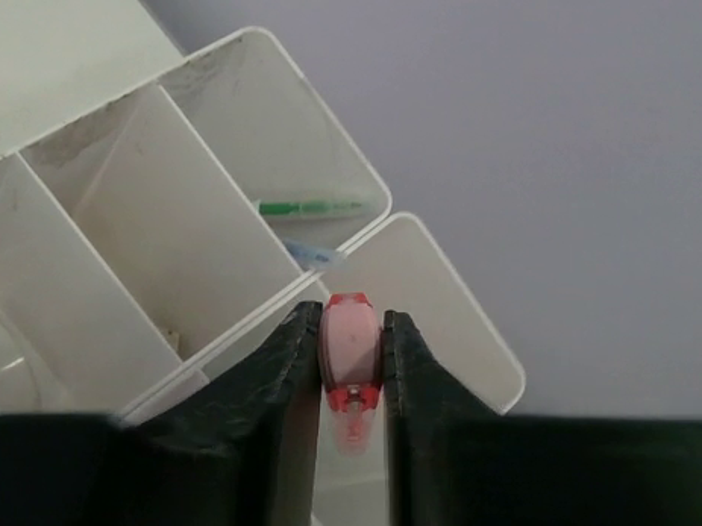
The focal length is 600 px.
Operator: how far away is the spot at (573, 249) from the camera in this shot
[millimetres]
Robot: 382 mm.
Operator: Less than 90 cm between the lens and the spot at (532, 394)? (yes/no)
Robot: Yes.
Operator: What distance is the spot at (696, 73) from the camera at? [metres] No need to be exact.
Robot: 0.30 m.
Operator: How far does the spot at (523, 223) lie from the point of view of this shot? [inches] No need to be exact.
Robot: 15 in.
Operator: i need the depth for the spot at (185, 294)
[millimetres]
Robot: 271 mm.
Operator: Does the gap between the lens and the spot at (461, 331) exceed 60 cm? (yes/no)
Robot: No.
